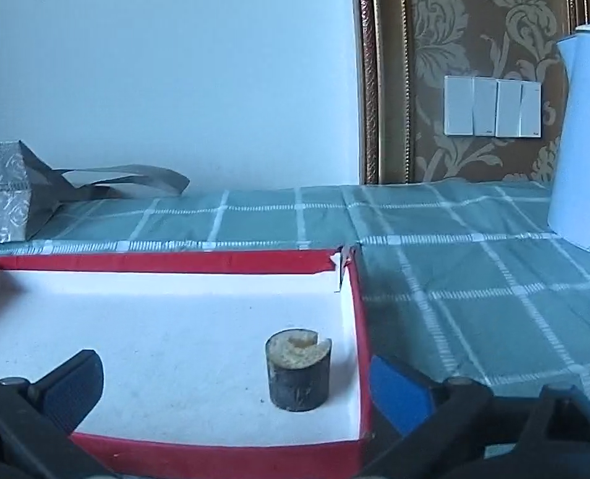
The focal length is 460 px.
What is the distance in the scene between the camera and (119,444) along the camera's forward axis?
0.580ft

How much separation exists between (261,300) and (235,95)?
45.9 centimetres

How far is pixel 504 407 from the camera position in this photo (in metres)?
0.084

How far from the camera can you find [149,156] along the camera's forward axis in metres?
0.734

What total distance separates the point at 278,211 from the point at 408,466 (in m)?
0.467

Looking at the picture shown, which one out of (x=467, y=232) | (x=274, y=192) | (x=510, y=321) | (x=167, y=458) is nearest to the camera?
(x=167, y=458)

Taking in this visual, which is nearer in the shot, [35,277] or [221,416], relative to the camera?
[221,416]

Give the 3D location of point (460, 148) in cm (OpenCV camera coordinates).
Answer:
(25.5, -13.8, 66.5)

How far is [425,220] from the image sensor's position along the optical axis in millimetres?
489

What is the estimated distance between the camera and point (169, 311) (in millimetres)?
332

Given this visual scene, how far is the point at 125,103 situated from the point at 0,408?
71.3 centimetres

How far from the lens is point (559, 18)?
59.1 centimetres

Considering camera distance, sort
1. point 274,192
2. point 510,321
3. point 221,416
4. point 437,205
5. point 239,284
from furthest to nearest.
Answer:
1. point 274,192
2. point 437,205
3. point 239,284
4. point 510,321
5. point 221,416

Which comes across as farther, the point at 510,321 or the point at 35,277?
the point at 35,277

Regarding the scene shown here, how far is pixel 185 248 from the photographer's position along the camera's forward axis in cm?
43.3

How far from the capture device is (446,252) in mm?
417

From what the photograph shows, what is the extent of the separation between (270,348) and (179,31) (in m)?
0.595

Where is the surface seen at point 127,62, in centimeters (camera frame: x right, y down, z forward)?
(-26.4, -28.9, 67.3)

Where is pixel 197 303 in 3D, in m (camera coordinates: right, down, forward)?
(-0.073, 0.048, 0.340)

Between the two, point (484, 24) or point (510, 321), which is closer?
point (510, 321)

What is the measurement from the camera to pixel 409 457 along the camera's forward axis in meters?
0.066

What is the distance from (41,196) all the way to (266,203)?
0.887 ft

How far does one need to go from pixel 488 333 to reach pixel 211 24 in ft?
1.967
